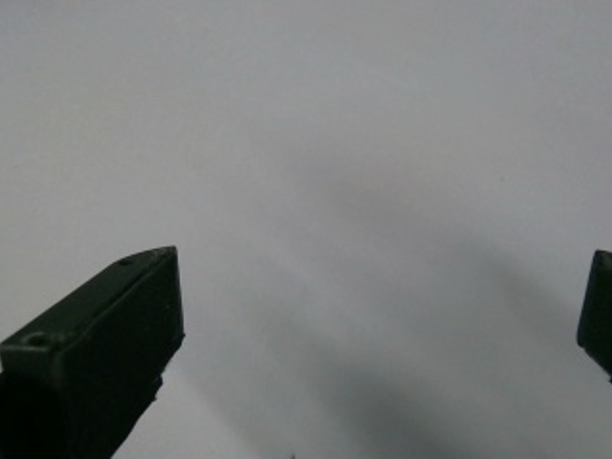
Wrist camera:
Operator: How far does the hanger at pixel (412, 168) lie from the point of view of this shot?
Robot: can't see any hanger
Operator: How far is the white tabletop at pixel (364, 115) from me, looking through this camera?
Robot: 20.2 centimetres
